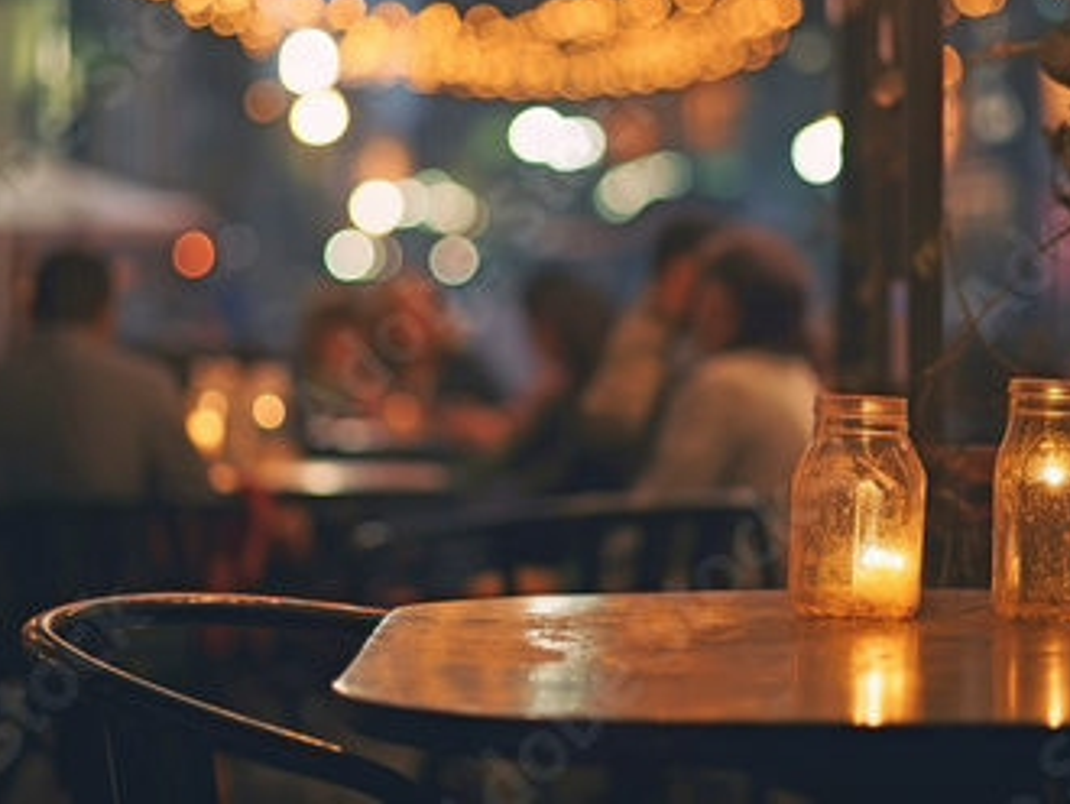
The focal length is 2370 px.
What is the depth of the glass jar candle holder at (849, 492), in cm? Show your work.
Edge pixels: (862, 395), (852, 620)
Physical size ≈ 27.7 cm
Size in the image = √((862 − 852)² + (620 − 395)²) = 225 px
Distance = focal length × physical size / size in the image = 2370 × 27.7 / 225 = 291.8 cm
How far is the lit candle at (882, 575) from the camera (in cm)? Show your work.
Edge pixels: (852, 579), (921, 579)
Physical size ≈ 8.4 cm
Size in the image = 921 − 852 = 69 px
Distance = focal length × physical size / size in the image = 2370 × 8.4 / 69 = 288.5 cm
